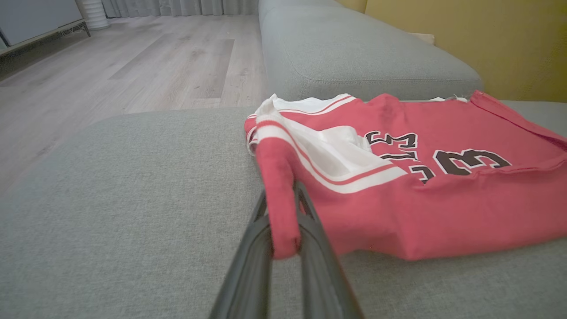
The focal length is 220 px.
From the viewpoint of this photo, the yellow wall at pixel (510,40) is 0.538 meters away.
In this photo, of the wooden floor at pixel (132,67) and the point at (127,44), the one closer to the camera is the wooden floor at pixel (132,67).
The camera is separated from the point at (478,277) by 0.140 meters.
The camera sees the point at (226,26) at a depth of 2.451 meters.
Between the point at (387,44) and the point at (284,205), the one lying at greater depth is the point at (387,44).
The distance between the lens and the point at (106,99) is 1.126 meters.
Looking through the camera, the point at (321,234) is about 0.072 meters away.
